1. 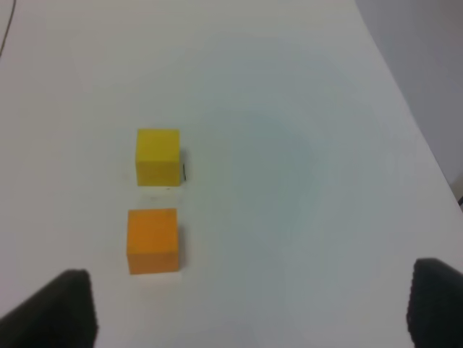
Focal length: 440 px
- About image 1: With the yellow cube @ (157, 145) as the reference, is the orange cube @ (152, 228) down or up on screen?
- Down
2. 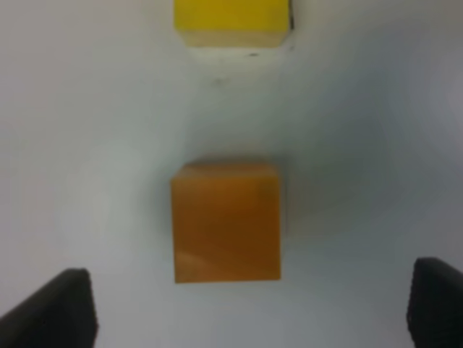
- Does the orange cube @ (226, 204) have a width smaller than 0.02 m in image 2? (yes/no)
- No
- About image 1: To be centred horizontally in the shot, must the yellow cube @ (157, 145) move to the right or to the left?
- Right
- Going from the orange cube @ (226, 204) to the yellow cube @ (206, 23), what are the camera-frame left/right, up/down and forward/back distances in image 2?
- Left by 0.007 m, then up by 0.066 m, then back by 0.004 m
